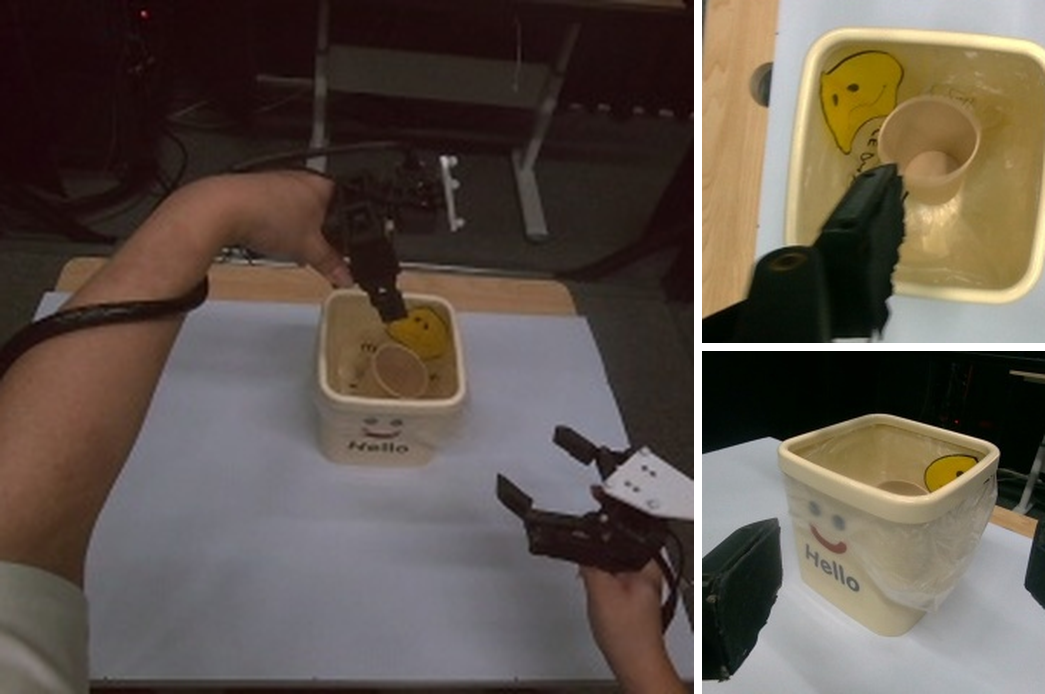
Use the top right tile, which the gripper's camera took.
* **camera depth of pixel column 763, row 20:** 45.5 cm
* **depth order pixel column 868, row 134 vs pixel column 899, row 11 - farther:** pixel column 899, row 11
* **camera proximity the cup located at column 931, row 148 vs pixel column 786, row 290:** pixel column 786, row 290
